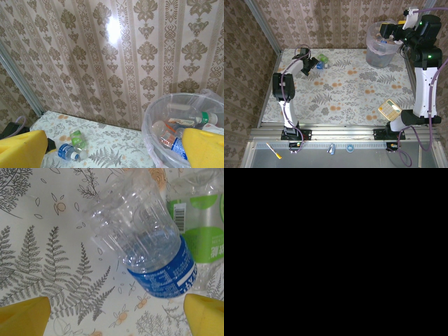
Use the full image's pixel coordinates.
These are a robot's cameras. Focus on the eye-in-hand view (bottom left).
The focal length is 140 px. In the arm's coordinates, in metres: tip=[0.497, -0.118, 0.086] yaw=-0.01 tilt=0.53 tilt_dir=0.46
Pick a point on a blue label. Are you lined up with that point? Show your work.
Blue label: pixel (163, 277)
Where the gripper would land: (87, 272)
Gap right in the image ≈ 0.049 m
Gap up in the image ≈ 0.006 m (as if seen from straight overhead; perspective puts the point's pixel below the landing spot)
Image right, in the arm's axes = (cos(yaw), sin(yaw)) = (cos(-0.01), sin(-0.01)) = (1.000, -0.010)
Image up, in the arm's axes = (-sin(yaw), cos(yaw)) = (0.010, 1.000)
Move = gap right × image right + gap up × image up = 0.049 × (1.000, -0.010) + 0.006 × (0.010, 1.000) = (0.049, 0.006) m
Target = tip + move = (0.497, -0.118) + (0.049, 0.006) = (0.546, -0.112) m
Distance to move = √(0.049² + 0.006²) = 0.049 m
Lined up (within 0.02 m)? 0.049 ≥ 0.02, so no
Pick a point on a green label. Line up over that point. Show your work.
Green label: pixel (204, 231)
Where the gripper would land: (87, 272)
Gap right in the image ≈ 0.111 m
Gap up in the image ≈ 0.043 m
Image right, in the arm's axes = (cos(yaw), sin(yaw)) = (cos(-0.01), sin(-0.01)) = (1.000, -0.010)
Image up, in the arm's axes = (-sin(yaw), cos(yaw)) = (0.010, 1.000)
Move = gap right × image right + gap up × image up = 0.111 × (1.000, -0.010) + 0.043 × (0.010, 1.000) = (0.111, 0.042) m
Target = tip + move = (0.497, -0.118) + (0.111, 0.042) = (0.608, -0.076) m
Distance to move = √(0.111² + 0.042²) = 0.119 m
Lined up before moving (within 0.02 m)? 0.119 ≥ 0.02, so no
